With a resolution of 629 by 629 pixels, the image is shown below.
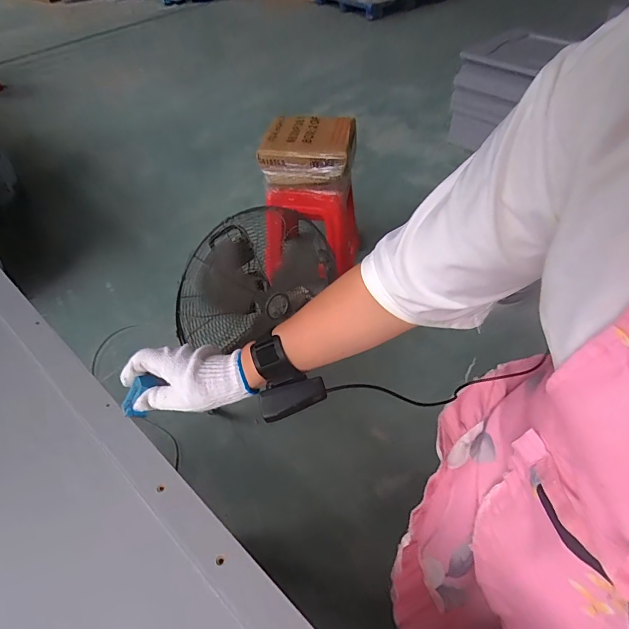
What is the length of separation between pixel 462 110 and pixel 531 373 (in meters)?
1.041

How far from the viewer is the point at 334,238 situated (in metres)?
1.558

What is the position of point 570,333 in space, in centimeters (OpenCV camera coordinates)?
(14.9, 1.1, 23.9)

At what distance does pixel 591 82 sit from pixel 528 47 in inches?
49.76

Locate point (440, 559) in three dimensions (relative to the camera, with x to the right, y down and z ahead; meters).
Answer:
(0.163, 0.317, 0.533)

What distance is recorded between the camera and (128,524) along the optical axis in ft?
1.542

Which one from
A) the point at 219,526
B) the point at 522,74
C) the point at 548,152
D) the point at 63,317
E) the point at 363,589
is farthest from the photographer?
the point at 63,317

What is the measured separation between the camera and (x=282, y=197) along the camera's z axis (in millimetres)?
1441

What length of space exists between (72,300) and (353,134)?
4.832 feet

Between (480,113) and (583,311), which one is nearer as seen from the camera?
(583,311)

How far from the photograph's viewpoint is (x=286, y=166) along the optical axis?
137.0cm

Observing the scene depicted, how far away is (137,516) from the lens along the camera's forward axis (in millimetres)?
476

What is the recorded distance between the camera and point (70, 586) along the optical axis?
424 mm

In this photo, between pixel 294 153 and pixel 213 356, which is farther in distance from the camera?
pixel 294 153

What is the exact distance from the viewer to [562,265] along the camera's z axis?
9.38 inches

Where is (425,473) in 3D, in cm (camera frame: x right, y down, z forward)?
(31.0, 44.4, 115.2)

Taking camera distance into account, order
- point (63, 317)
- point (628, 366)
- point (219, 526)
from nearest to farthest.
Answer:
point (628, 366) < point (219, 526) < point (63, 317)

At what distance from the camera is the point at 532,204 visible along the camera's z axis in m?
0.249

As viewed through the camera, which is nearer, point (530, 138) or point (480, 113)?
point (530, 138)

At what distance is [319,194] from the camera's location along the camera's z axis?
1432mm

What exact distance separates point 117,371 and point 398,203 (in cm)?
146.5

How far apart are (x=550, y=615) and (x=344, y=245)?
1333 millimetres

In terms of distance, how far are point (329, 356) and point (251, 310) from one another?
33.20 inches
